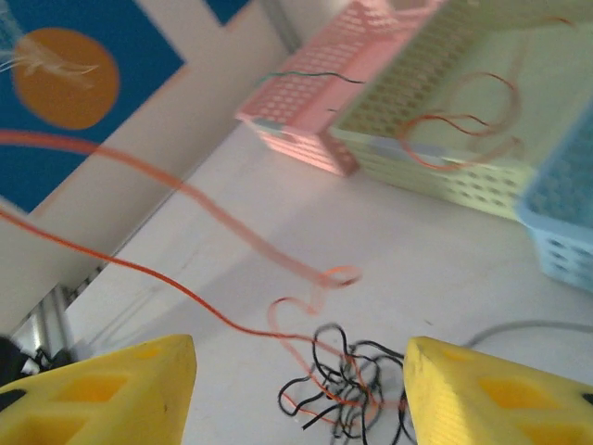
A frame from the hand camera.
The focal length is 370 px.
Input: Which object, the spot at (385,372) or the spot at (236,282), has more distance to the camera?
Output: the spot at (236,282)
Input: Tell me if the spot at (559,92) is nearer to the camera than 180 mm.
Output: no
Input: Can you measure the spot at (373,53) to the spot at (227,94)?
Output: 342 mm
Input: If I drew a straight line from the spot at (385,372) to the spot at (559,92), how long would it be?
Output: 319 mm
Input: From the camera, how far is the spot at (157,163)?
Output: 752 mm
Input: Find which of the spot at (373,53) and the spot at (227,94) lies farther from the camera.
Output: the spot at (227,94)
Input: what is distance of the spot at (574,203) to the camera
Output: 264 mm
